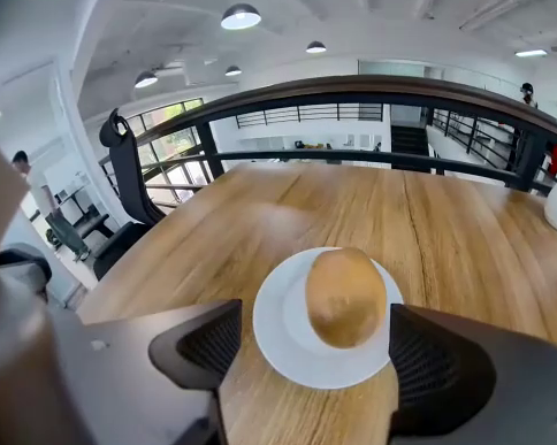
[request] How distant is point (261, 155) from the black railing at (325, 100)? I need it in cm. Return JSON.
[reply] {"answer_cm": 30.1}
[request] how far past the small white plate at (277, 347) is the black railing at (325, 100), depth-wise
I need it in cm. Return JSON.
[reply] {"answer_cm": 27.4}
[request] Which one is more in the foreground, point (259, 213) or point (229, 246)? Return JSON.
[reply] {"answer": "point (229, 246)"}
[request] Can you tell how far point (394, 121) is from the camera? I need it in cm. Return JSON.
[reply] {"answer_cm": 376.0}
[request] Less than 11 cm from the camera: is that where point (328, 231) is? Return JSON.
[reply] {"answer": false}
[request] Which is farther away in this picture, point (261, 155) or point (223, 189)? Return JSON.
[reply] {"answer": "point (261, 155)"}
